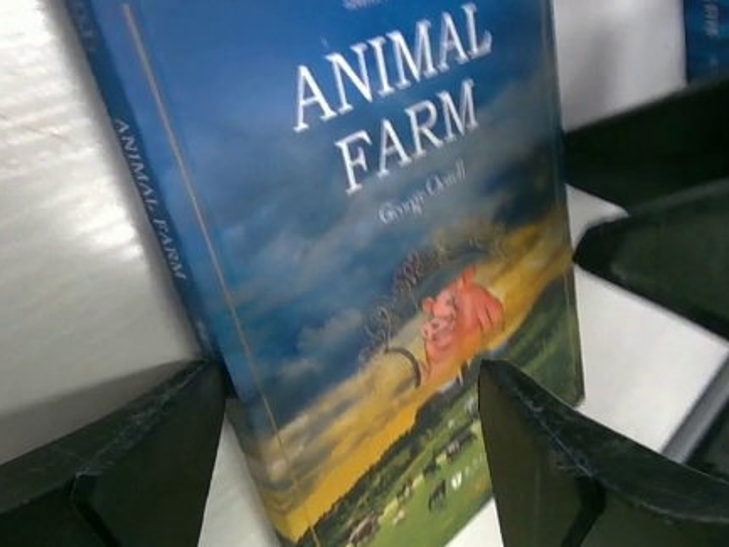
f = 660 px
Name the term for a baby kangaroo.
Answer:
Joey
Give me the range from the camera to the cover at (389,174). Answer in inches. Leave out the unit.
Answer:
6.6
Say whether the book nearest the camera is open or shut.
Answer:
Shut
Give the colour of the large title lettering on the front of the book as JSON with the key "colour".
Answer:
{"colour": "white"}
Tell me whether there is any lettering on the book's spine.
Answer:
Yes, there is
